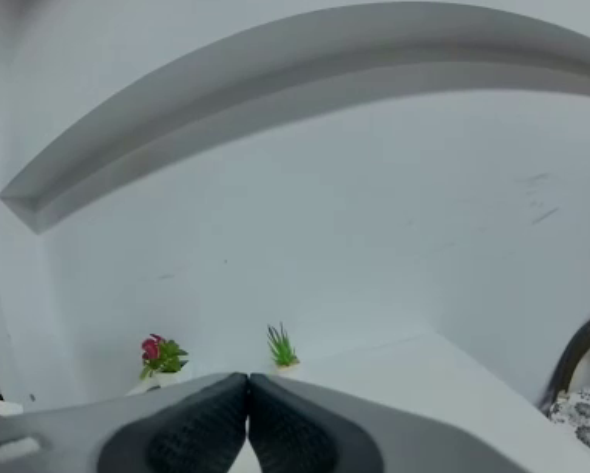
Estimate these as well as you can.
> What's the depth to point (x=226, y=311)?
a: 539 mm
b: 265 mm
a
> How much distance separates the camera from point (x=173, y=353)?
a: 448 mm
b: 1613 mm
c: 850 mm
a
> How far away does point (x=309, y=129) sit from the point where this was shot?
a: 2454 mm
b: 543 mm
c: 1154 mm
b
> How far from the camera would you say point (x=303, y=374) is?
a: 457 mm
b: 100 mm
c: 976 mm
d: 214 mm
a
